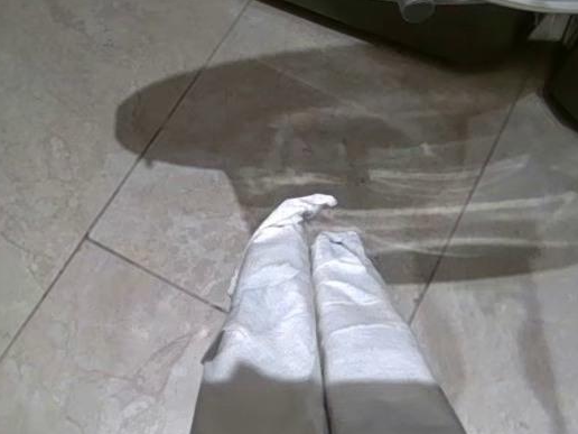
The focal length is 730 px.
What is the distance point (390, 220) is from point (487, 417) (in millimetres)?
234

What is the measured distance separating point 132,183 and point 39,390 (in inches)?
9.81

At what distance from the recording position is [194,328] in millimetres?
740

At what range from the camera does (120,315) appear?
0.74 m

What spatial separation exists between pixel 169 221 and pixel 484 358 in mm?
362

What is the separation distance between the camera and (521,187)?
0.85 metres

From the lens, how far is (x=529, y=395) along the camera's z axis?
0.74 m

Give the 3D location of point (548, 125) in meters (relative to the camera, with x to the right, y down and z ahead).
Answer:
(0.307, -0.107, 0.896)

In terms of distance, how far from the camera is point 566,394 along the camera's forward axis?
74.5cm

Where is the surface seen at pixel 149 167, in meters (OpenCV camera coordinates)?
(-0.157, -0.055, 0.821)

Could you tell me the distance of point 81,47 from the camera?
88.5 cm

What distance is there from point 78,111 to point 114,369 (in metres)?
0.31

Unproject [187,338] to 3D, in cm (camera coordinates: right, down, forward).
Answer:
(-10.3, 12.4, 73.4)

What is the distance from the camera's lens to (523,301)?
790mm

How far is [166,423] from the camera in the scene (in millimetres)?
691

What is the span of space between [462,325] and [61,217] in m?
0.44

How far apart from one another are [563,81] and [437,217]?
0.22 metres

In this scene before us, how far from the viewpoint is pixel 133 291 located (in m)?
0.75
